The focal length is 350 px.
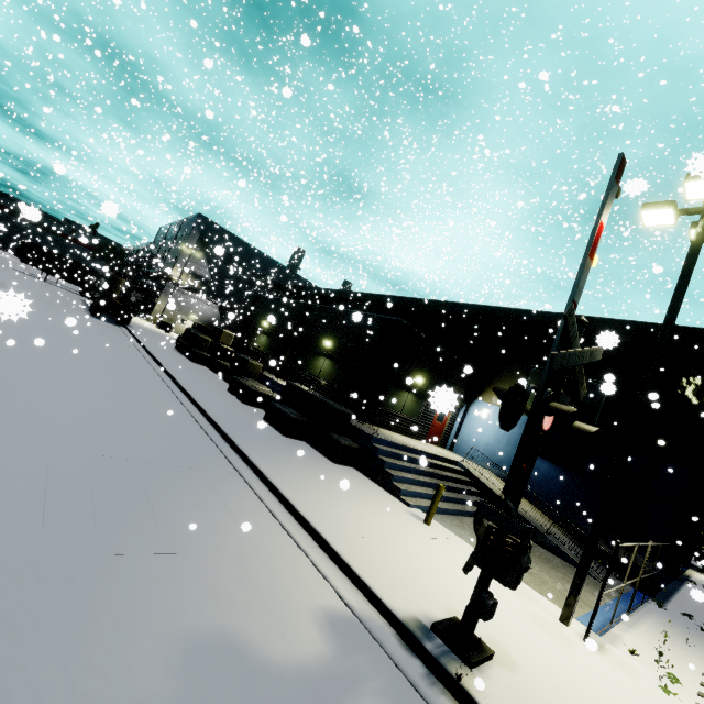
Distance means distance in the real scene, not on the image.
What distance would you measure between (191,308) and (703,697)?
1945 inches

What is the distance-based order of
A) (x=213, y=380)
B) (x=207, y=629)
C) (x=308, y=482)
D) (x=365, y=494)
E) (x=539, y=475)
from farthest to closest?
(x=213, y=380) > (x=539, y=475) > (x=365, y=494) > (x=308, y=482) > (x=207, y=629)

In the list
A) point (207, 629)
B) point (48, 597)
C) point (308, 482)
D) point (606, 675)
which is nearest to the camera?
point (48, 597)

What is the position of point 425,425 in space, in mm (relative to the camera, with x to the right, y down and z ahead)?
(4039, 4039, 19438)

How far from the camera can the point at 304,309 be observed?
22.5 m

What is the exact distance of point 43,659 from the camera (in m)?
2.95

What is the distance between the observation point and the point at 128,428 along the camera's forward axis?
8578 mm

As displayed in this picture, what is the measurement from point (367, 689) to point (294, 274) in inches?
2092

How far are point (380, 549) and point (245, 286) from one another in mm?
47186

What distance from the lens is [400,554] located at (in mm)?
7297

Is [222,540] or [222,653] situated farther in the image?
[222,540]

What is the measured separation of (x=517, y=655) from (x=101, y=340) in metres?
21.6

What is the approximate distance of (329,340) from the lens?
19.8 m

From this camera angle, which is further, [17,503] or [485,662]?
[485,662]

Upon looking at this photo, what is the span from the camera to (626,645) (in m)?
7.99

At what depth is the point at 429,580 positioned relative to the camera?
6.73m

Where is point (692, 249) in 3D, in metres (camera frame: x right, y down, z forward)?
(7.76, -2.34, 8.02)

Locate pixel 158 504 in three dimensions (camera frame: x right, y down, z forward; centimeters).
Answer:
(-325, 256, 593)

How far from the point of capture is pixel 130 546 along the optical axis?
469 centimetres

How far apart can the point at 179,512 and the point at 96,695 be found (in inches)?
127

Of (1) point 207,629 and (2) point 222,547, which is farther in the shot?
(2) point 222,547

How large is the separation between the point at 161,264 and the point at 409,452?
11.9 metres

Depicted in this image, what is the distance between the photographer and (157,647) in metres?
3.47
